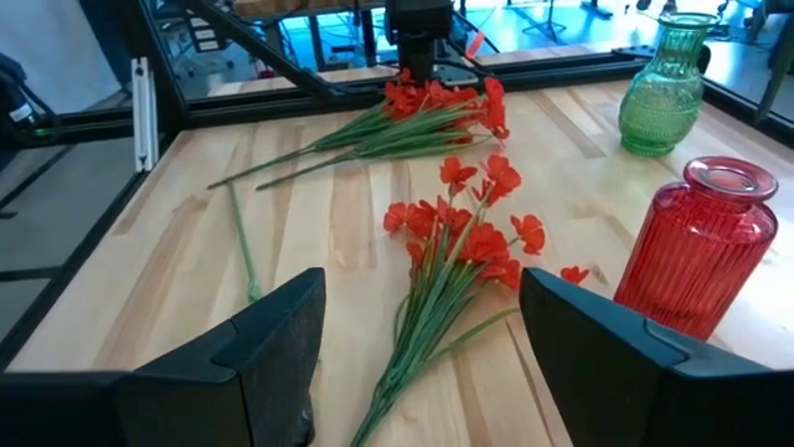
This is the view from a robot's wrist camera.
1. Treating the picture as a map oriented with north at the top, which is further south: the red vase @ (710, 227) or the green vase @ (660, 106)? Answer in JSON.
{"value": "the red vase"}
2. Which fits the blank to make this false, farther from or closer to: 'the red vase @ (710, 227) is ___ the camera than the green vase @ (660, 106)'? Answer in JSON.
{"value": "farther from"}
